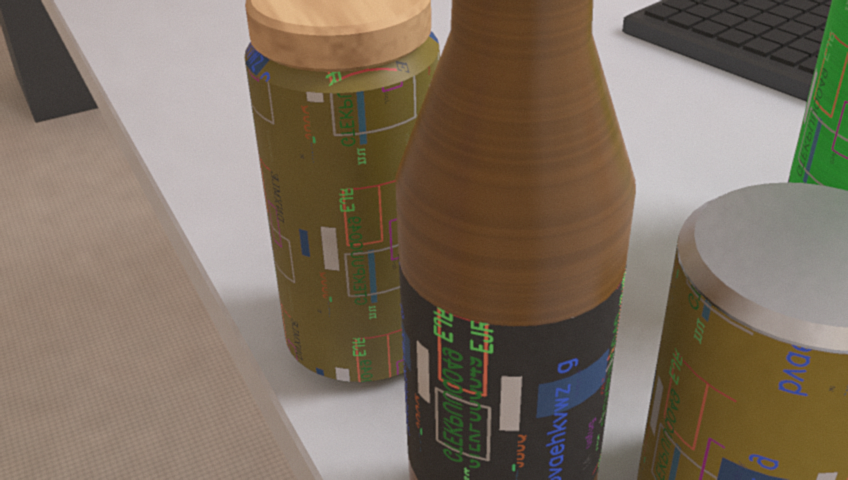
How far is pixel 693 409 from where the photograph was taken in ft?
0.871

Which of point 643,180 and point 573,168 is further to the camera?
point 643,180

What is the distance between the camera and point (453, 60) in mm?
208

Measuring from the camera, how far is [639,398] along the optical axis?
361 millimetres

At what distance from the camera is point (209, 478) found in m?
1.361

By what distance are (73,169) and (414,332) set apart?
1.988 m

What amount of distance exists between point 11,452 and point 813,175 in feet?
4.383

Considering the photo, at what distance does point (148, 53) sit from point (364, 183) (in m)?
0.372

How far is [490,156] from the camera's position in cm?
20.6

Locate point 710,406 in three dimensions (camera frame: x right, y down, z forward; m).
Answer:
(0.079, 0.046, 0.259)

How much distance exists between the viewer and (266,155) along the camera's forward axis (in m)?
0.319

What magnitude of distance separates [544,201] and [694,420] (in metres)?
0.098

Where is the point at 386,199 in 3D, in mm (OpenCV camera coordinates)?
(-13, -14, 317)

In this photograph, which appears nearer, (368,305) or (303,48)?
(303,48)

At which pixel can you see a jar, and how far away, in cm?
(337,168), 30.6 cm

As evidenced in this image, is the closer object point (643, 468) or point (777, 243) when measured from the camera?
point (777, 243)

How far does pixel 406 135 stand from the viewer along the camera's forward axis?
12.12 inches

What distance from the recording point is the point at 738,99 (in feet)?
1.825
